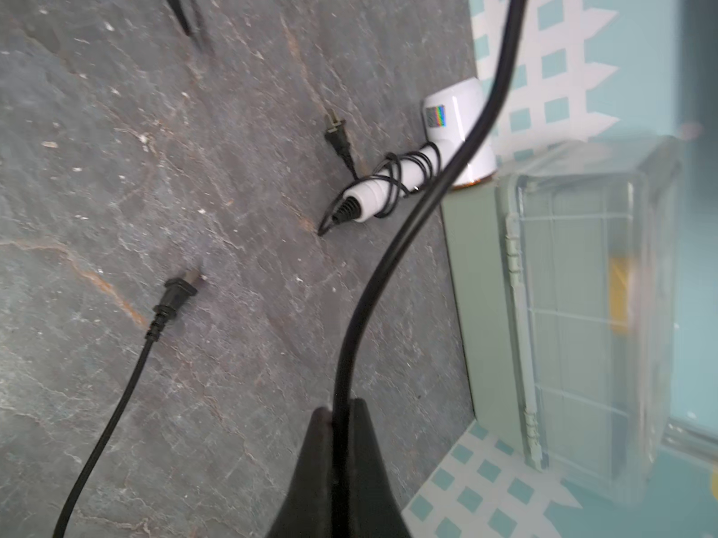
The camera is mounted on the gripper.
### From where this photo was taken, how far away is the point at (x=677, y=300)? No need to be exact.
That's 46 cm.

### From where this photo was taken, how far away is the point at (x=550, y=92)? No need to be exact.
That's 47 cm.

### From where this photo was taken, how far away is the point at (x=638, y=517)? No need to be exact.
That's 45 cm.

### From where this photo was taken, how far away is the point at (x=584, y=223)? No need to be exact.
That's 33 cm.

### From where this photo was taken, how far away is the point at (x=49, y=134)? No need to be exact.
That's 18 cm.

